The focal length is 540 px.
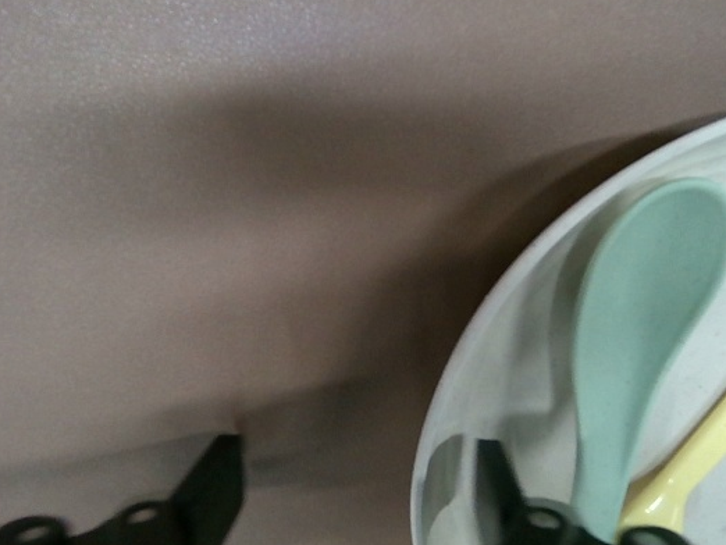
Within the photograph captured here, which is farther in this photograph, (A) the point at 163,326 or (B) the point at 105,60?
(A) the point at 163,326

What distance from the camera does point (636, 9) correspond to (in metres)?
0.128

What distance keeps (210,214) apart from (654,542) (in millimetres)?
120

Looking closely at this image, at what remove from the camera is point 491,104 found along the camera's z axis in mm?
132

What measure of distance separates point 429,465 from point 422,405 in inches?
0.82

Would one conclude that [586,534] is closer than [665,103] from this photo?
Yes

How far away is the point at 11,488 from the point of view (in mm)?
155

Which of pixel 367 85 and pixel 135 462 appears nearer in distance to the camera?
pixel 367 85

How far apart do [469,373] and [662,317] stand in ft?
0.178

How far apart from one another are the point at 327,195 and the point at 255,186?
0.058 ft

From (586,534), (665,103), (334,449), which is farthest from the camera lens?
(334,449)

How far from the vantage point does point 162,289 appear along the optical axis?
0.140 m

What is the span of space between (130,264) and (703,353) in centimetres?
16.6

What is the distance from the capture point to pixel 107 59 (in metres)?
0.122

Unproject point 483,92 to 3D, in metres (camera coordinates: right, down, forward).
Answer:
(0.030, -0.044, 0.131)

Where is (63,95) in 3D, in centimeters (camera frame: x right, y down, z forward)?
(-6.7, -4.0, 12.3)

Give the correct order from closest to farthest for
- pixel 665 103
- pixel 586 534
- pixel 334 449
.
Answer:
pixel 586 534 < pixel 665 103 < pixel 334 449

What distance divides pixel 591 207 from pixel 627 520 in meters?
0.109

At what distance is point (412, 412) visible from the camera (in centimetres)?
16.0

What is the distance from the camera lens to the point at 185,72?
0.407ft

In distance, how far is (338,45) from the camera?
0.125 metres

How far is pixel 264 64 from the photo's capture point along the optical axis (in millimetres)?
125

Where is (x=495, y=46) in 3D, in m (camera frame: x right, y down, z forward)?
(0.032, -0.054, 0.128)
